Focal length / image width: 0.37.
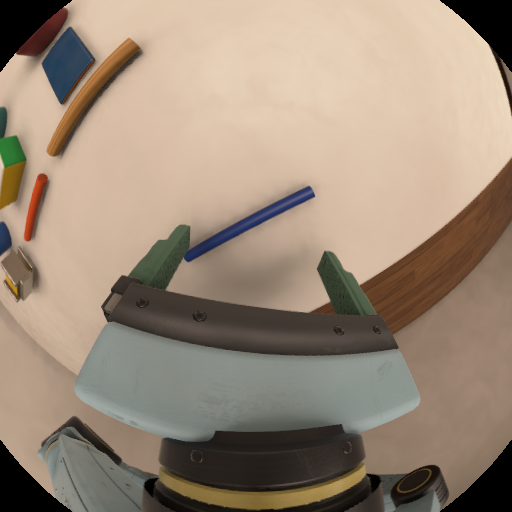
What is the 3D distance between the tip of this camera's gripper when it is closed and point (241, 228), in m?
0.029

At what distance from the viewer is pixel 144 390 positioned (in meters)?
0.032

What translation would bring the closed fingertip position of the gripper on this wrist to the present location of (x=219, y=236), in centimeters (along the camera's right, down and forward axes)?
(-3.6, -1.2, 2.2)

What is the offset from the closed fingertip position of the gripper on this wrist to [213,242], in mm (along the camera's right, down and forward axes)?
(-42, -7, 24)

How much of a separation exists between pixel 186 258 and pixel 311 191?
136mm

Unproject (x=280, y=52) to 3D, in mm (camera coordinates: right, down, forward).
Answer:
(21, -175, 94)

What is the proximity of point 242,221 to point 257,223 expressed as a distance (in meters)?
0.014

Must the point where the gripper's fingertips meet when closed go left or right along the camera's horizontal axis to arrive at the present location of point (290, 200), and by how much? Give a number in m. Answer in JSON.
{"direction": "right", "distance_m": 0.029}

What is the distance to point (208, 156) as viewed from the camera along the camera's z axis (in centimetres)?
14.5

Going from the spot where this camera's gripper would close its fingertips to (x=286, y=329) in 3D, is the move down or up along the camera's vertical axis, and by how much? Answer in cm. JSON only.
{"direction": "down", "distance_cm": 3.1}

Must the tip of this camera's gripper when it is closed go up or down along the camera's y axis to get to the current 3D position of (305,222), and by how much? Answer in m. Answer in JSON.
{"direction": "up", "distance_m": 0.027}

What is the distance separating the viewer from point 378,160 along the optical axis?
0.483 ft

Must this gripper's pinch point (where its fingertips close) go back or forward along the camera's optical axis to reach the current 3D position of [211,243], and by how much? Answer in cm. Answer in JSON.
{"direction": "forward", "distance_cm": 2.4}

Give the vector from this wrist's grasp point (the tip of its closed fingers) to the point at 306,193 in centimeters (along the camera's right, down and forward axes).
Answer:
(4.3, -4.8, 0.3)

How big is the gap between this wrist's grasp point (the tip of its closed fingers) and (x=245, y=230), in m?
0.028

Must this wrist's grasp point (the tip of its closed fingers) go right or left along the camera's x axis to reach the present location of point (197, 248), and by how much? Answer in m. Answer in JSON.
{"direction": "left", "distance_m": 0.059}

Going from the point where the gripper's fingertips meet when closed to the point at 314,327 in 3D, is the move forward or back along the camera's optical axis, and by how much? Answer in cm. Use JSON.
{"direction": "back", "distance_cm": 9.0}

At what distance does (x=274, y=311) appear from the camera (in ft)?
0.217

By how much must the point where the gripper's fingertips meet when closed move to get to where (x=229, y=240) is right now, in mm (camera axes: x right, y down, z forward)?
(-28, -9, 36)
